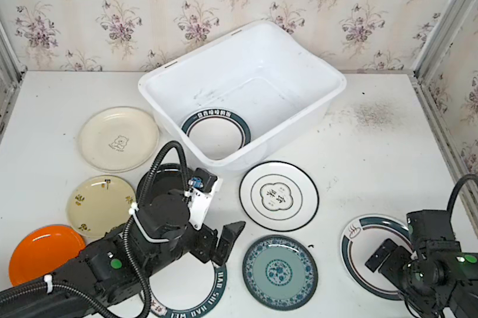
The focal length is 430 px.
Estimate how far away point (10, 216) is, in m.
0.937
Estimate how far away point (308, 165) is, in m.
1.039
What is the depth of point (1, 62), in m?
1.190
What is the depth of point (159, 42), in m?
1.216
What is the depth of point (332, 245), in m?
0.912
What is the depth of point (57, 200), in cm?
96.6
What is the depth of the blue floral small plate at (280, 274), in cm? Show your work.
True size ~ 15.3 cm
Endpoints: (254, 300), (306, 247)
Size in the image = sqrt((306 - 254)**2 + (300 - 247)**2) = 74 px
Depth = focal length * true size / size in the image = 430 * 15.3 / 74 = 88.9 cm
